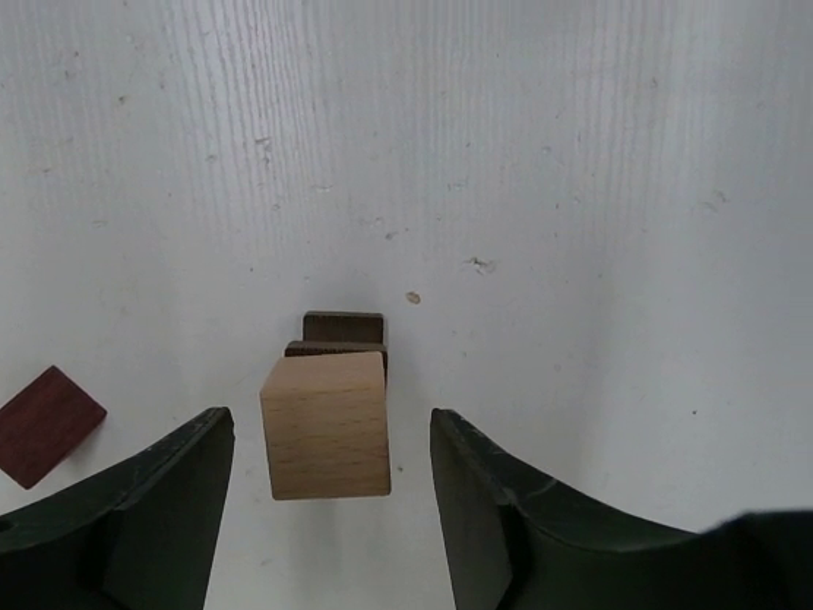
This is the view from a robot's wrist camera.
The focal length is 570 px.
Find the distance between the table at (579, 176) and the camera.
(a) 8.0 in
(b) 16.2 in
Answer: a
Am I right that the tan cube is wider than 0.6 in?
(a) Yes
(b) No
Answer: a
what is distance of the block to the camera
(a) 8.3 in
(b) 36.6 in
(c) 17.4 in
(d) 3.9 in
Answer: a
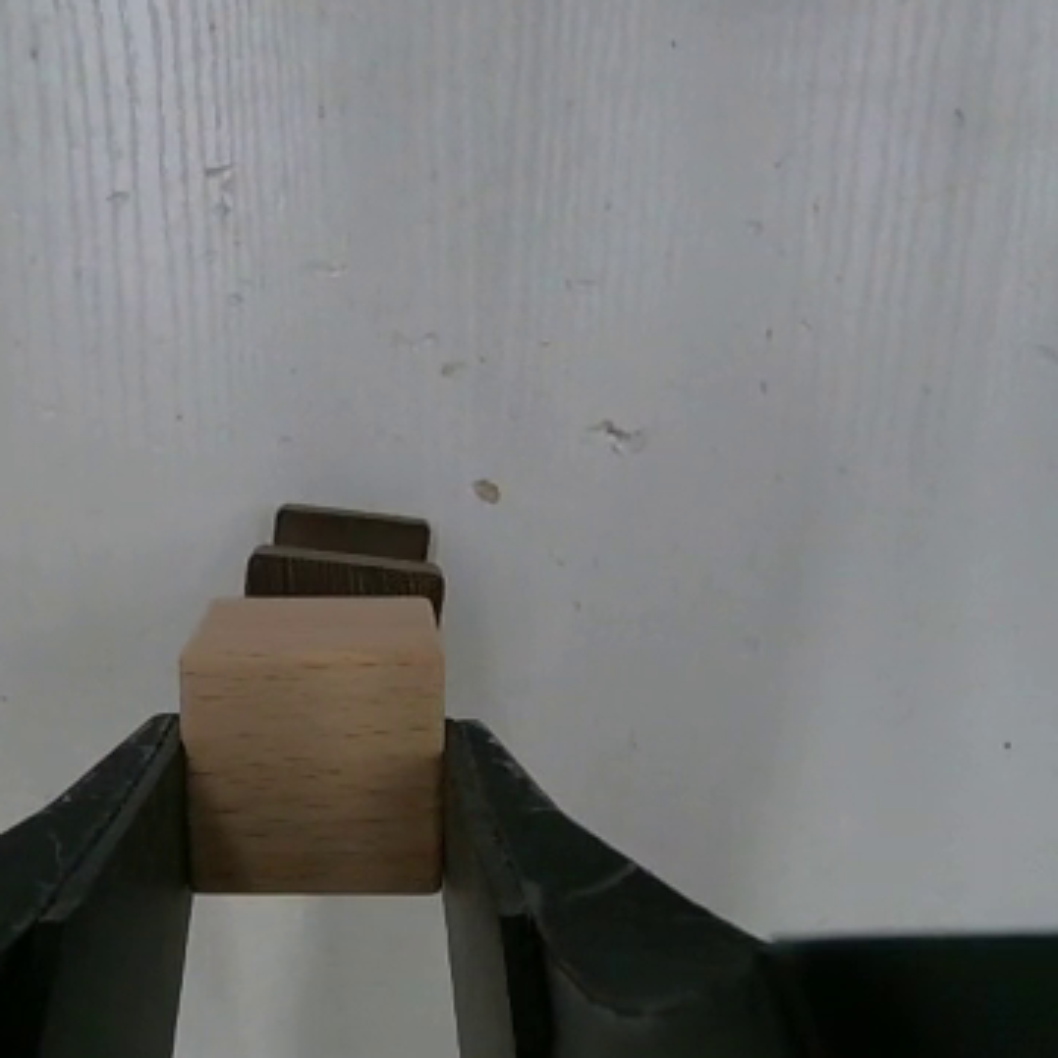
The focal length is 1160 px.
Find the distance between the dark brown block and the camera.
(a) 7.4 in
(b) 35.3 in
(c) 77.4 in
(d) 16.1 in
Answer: a
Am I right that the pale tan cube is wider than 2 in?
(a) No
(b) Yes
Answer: a
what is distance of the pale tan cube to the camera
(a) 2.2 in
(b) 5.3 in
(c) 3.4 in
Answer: b
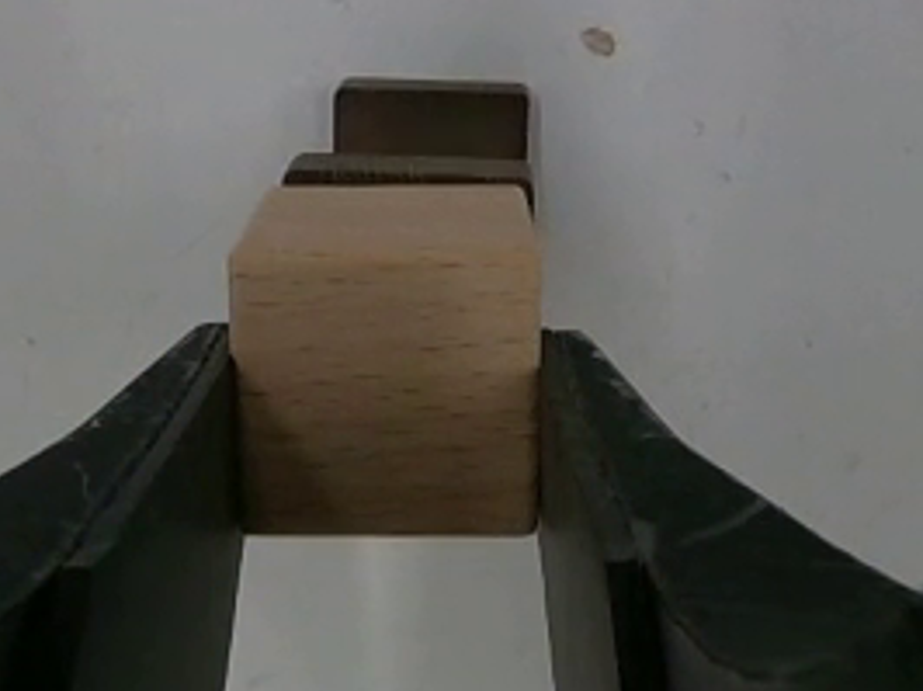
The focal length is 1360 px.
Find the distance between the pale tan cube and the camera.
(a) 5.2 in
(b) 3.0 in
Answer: a
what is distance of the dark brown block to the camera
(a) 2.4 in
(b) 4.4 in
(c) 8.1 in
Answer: c
